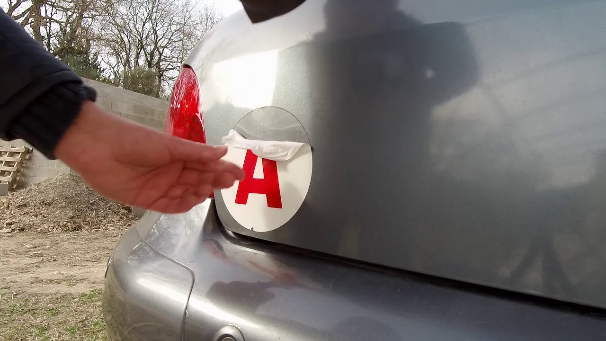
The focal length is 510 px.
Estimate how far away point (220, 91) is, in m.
0.70
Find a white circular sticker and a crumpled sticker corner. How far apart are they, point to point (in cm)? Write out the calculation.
White circular sticker: pixel (267, 188), depth ≈ 65.6 cm
Crumpled sticker corner: pixel (263, 147), depth ≈ 65.3 cm
Difference across the image ≈ 5.3 cm
Depth difference = 65.6 − 65.3 = 0.3 cm
Straight-line distance = √(difference across the image² + depth difference²) = √(5.3² + 0.3²) = 5.3 cm
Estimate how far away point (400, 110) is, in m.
0.57
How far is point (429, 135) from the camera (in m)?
0.56
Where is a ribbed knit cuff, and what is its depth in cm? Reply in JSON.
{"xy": [50, 117], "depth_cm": 52.5}
